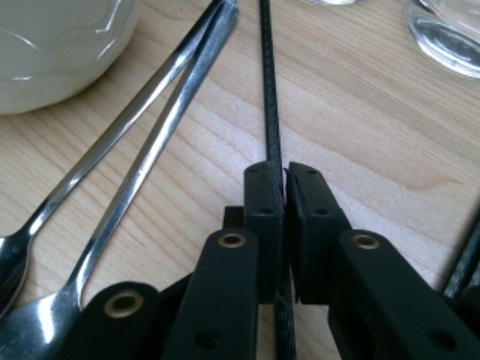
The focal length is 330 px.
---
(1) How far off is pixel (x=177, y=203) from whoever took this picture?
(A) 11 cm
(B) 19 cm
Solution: A
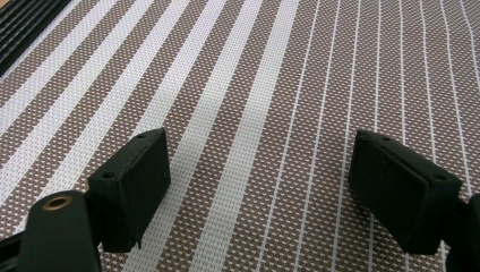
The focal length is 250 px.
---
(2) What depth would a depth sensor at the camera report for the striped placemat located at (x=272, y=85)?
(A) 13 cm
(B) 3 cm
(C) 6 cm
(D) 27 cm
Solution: A
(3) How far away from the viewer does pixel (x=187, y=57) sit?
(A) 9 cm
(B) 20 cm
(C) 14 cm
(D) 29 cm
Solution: C
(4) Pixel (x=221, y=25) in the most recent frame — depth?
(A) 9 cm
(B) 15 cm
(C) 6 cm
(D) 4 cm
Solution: B
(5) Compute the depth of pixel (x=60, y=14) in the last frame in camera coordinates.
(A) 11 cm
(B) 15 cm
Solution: B
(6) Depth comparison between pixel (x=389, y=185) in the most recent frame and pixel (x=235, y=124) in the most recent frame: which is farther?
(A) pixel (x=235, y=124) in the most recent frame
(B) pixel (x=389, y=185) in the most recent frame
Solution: A
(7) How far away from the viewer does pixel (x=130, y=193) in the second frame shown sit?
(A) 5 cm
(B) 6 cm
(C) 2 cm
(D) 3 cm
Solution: B
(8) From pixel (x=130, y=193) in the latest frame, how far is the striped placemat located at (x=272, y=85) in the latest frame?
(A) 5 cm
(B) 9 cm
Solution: B
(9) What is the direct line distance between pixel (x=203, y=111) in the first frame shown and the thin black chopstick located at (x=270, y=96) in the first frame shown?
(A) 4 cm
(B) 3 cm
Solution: B
